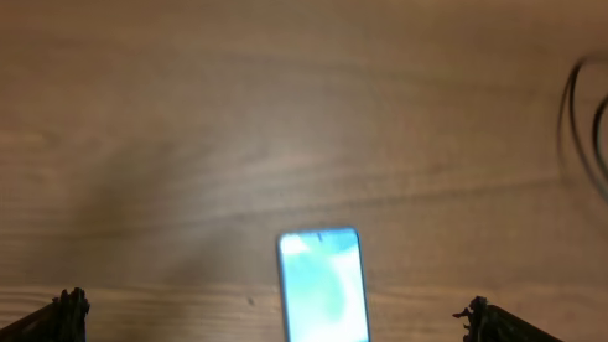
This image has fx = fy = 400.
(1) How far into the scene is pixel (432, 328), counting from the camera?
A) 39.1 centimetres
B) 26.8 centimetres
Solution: A
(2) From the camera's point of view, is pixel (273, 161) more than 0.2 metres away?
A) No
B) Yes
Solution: B
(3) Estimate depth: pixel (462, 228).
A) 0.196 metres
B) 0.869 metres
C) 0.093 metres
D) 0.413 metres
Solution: D
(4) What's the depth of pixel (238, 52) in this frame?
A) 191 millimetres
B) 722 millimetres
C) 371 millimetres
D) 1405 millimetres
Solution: C
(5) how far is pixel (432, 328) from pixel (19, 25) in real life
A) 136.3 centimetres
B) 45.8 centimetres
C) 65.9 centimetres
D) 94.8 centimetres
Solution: B
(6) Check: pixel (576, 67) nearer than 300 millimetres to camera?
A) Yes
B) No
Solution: B
